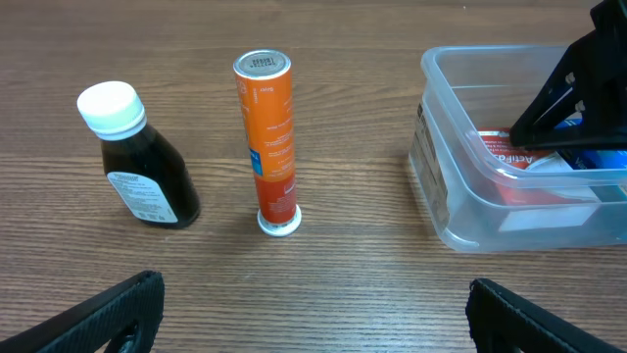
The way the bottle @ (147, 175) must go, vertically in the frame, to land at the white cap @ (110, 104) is up.
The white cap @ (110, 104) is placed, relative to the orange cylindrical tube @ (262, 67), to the left in this shot.
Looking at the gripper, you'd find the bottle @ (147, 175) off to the left in this shot.
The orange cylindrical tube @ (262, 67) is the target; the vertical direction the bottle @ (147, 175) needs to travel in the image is up.
